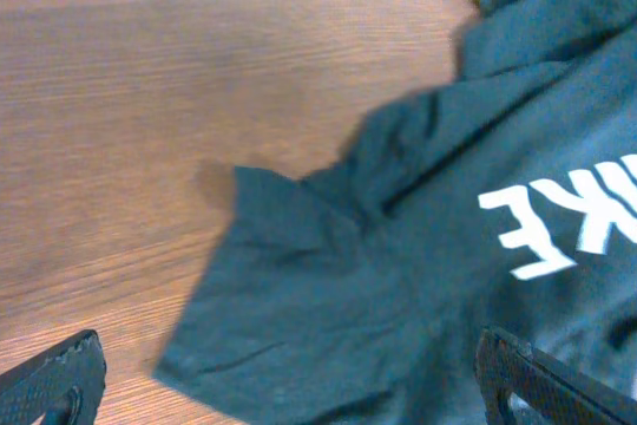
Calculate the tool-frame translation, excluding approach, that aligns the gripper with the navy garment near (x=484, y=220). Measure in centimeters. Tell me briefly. It's 16.5cm right and 7.7cm down in the gripper's frame.
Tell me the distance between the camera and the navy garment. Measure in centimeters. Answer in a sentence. The navy garment has a depth from the camera of 32.8cm.
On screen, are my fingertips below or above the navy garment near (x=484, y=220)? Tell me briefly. In the frame, the fingertips are below the navy garment near (x=484, y=220).
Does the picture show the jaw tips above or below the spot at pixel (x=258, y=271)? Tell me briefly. The jaw tips appear below the spot at pixel (x=258, y=271) in the picture.
